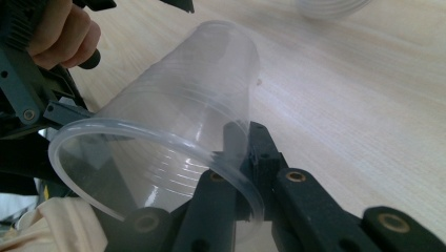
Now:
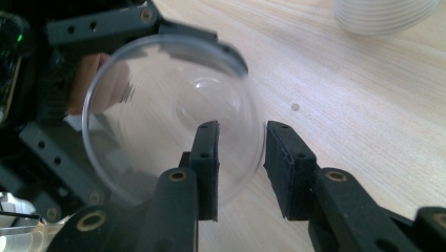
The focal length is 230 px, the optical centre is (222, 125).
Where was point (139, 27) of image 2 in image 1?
out of view
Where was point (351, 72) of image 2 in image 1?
[307, 51]
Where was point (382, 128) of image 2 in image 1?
[330, 96]
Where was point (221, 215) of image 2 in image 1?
hidden
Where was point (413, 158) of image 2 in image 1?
[354, 118]
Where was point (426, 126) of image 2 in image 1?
[364, 92]
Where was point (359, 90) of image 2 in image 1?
[312, 65]
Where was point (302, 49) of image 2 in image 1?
[266, 33]
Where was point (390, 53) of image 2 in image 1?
[339, 33]
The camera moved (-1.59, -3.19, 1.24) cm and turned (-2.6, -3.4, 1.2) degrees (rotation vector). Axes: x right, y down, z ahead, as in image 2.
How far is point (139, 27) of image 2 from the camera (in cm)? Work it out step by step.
Same point in image 1: out of view, so can't triangulate
Depth by eye ≈ 9.3 cm
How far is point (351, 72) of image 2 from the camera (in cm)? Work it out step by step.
Same point in image 1: (307, 51)
Lens distortion: small
Corrected for the turn = (307, 51) rotated by (2.6, 3.4, -1.2) degrees = (323, 35)
Shift in y = 35 - 72 = -37 px
Pixels from centre = 35 - 125 = -90 px
Depth = (focal length · move down - pixels from centre · move ahead) / shift = (230 · (-3.19) - (-90) · 1.24) / (-37) = (-733.7 - (-111.6)) / (-37) = -622.1 / (-37) = 16.8 cm
